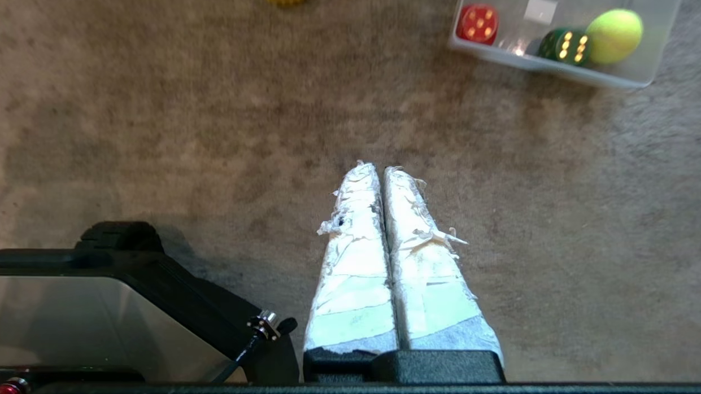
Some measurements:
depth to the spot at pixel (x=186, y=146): 55.8 cm
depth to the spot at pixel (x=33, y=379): 34.6 cm
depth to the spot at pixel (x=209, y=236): 57.8 cm
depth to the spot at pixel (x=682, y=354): 60.0 cm
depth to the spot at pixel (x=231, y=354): 36.0 cm
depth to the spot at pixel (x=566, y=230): 56.8 cm
